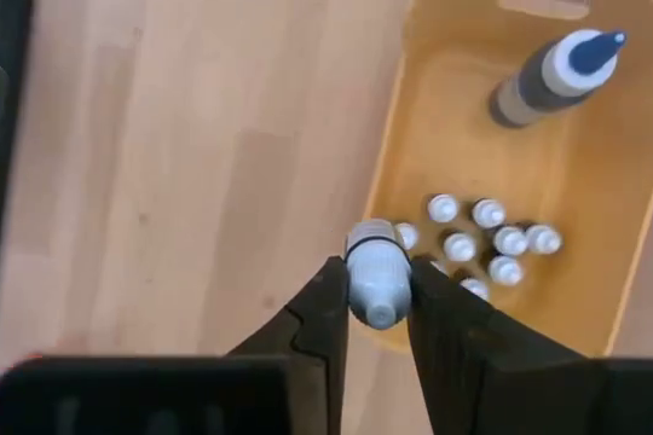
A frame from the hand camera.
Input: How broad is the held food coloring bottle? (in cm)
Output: 1.5 centimetres
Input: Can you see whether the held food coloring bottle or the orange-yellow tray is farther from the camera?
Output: the orange-yellow tray
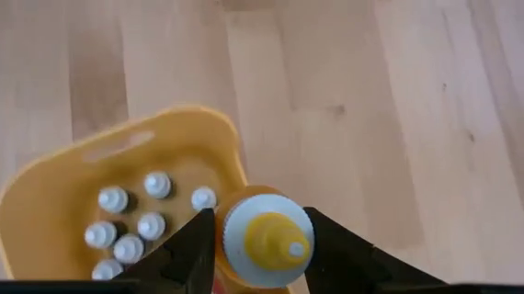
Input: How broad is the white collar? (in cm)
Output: 2.6 centimetres
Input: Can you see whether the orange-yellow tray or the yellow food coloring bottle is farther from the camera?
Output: the orange-yellow tray
